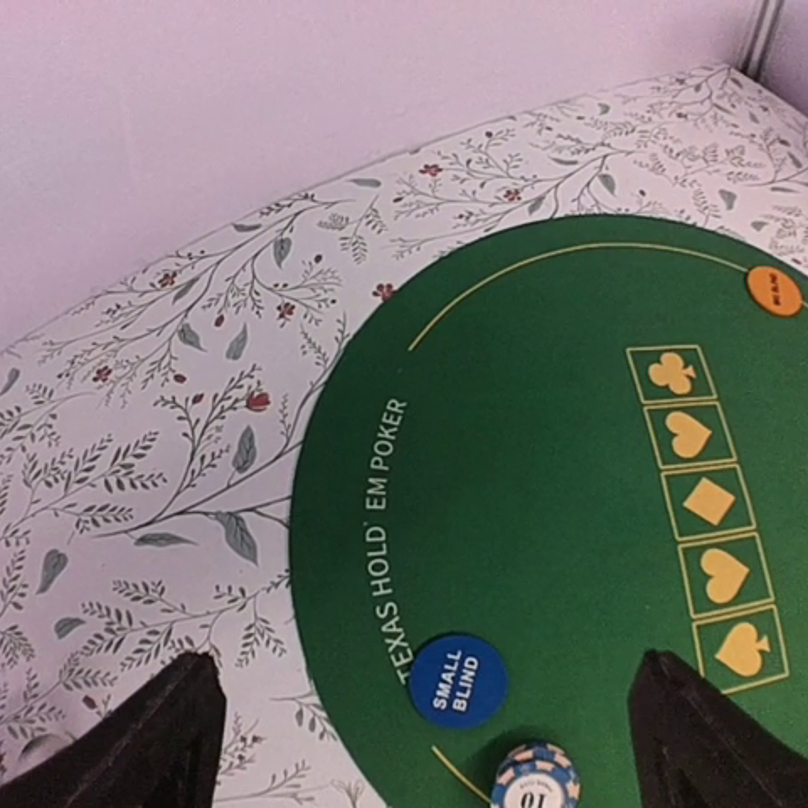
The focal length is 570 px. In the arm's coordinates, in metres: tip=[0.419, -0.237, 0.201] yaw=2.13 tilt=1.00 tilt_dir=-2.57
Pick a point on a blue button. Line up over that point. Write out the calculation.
Blue button: pixel (457, 674)
Spot straight below the gripper: (429, 707)
Gap right in the image ≈ 0.014 m
Gap up in the image ≈ 0.016 m
Image right, in the arm's axes = (cos(yaw), sin(yaw)) = (cos(2.13), sin(2.13)) = (-0.531, 0.848)
Image up, in the arm's axes = (-sin(yaw), cos(yaw)) = (-0.848, -0.531)
Move = gap right * image right + gap up * image up = 0.014 * (-0.531, 0.848) + 0.016 * (-0.848, -0.531) = (-0.021, 0.003) m
Goal = tip + move = (0.419, -0.237) + (-0.021, 0.003) = (0.398, -0.234) m
Distance to move = sqrt((-0.021)^2 + 0.003^2) = 0.021 m
Lined up before moving (within 0.02 m)? 0.021 >= 0.02, so no
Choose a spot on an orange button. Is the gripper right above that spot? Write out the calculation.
Orange button: pixel (771, 287)
Spot straight below the gripper: (429, 707)
Gap right in the image ≈ 0.270 m
Gap up in the image ≈ 0.276 m
Image right, in the arm's axes = (cos(yaw), sin(yaw)) = (cos(2.13), sin(2.13)) = (-0.531, 0.848)
Image up, in the arm's axes = (-sin(yaw), cos(yaw)) = (-0.848, -0.531)
Move = gap right * image right + gap up * image up = 0.270 * (-0.531, 0.848) + 0.276 * (-0.848, -0.531) = (-0.377, 0.082) m
Goal = tip + move = (0.419, -0.237) + (-0.377, 0.082) = (0.042, -0.155) m
Distance to move = sqrt((-0.377)^2 + 0.082^2) = 0.386 m
Lined up (within 0.02 m)? 0.386 >= 0.02, so no
